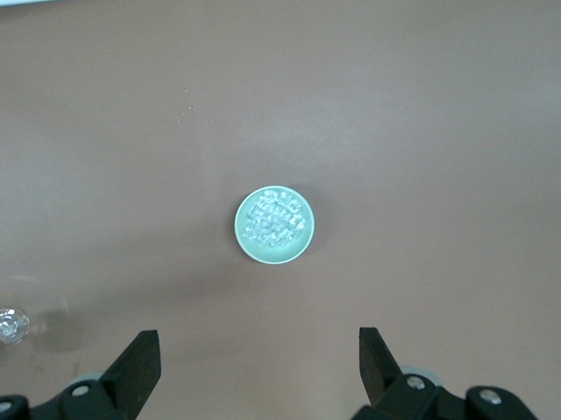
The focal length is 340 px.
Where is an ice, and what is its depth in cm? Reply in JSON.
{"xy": [273, 220], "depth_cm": 59.6}
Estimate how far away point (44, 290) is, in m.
0.617
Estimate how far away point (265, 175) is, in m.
0.616
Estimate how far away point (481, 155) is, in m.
0.633
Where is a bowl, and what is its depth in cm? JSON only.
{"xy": [273, 259], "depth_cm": 58.6}
